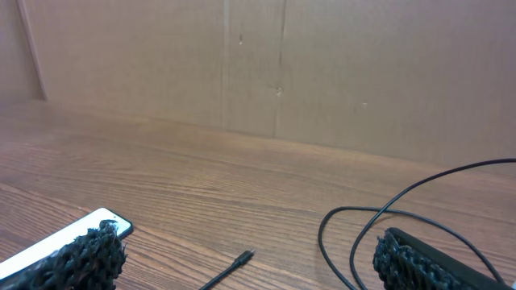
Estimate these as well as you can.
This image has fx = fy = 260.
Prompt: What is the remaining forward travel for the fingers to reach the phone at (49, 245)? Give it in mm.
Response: Roughly 172 mm.

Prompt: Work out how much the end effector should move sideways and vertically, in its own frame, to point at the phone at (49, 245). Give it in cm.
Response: 26.4 cm to the left, then 18.3 cm down.

